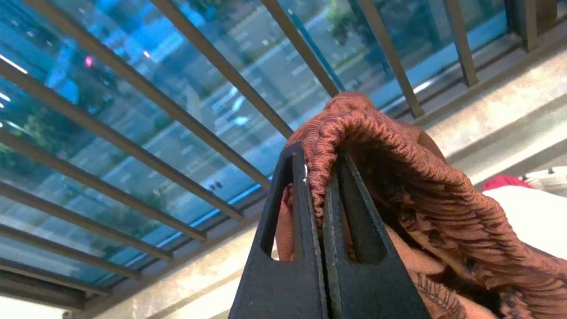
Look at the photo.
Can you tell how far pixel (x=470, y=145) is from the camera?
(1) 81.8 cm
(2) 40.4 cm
1
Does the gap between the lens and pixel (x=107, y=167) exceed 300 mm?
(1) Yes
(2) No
1
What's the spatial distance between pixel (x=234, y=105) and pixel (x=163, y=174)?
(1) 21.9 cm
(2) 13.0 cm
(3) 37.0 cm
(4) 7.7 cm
1
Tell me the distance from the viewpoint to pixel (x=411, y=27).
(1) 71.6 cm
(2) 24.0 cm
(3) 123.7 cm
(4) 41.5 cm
1
